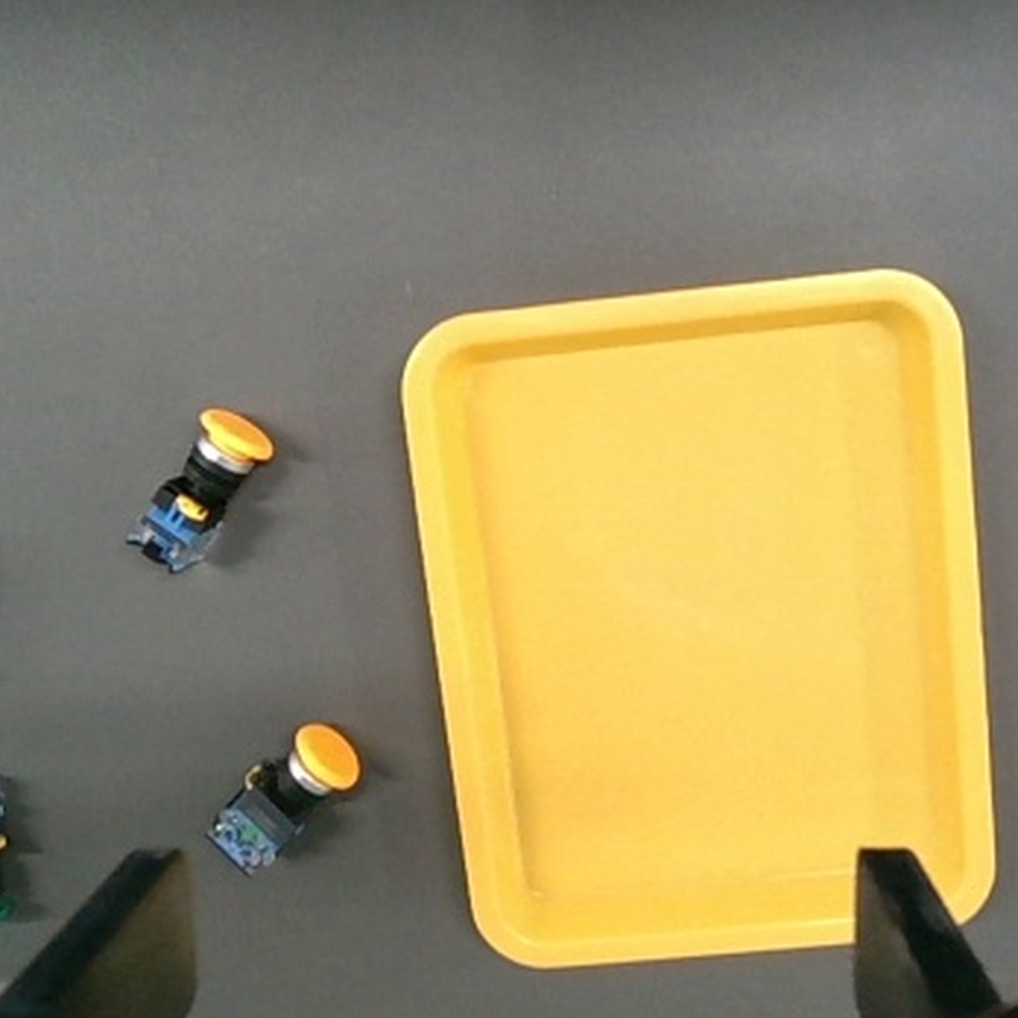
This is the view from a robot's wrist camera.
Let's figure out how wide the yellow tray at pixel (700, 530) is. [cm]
Just about 26.6 cm.
